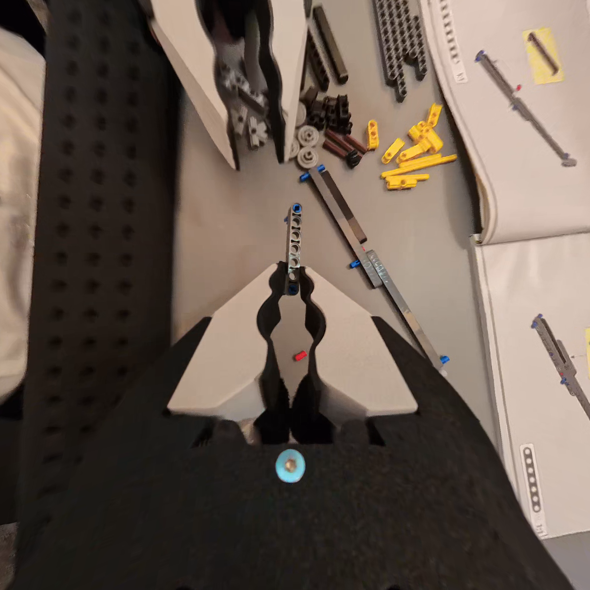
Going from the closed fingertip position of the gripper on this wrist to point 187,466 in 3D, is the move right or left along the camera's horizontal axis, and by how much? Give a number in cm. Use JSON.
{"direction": "left", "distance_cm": 2.1}

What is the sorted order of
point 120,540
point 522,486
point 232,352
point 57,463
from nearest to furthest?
point 120,540 → point 232,352 → point 57,463 → point 522,486

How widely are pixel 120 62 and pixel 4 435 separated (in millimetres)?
331

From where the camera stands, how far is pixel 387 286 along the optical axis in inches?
8.44

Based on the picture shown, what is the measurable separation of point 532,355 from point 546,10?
0.329m

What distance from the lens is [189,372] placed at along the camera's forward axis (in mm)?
74

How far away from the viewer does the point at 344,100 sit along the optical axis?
21.1 centimetres

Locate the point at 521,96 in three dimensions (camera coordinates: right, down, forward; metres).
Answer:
(0.211, -0.185, 0.231)

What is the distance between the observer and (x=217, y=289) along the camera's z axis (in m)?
0.213

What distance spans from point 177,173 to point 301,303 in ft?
0.514

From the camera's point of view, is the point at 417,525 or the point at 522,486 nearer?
the point at 417,525

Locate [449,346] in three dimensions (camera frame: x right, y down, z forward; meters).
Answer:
(0.139, 0.046, 0.222)

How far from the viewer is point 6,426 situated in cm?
21.9

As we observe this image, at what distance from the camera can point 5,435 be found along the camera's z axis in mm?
219

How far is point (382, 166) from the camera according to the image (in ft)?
0.741

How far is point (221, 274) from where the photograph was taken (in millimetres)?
214

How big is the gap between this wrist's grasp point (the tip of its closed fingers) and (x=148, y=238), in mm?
125

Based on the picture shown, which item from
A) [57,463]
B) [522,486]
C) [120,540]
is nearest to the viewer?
[120,540]

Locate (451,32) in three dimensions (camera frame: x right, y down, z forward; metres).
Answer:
(0.147, -0.246, 0.232)

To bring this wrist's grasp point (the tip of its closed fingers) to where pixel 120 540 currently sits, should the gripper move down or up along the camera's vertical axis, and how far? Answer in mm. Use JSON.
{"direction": "down", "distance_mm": 55}

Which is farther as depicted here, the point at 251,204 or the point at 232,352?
the point at 251,204

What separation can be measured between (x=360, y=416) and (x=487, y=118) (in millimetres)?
294

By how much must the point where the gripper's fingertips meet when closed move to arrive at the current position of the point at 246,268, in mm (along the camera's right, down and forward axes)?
(-42, -8, 63)

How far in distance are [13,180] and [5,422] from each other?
0.684ft

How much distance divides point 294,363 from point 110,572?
18.0 centimetres

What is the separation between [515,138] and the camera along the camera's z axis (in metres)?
0.222

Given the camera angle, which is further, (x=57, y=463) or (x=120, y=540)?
(x=57, y=463)
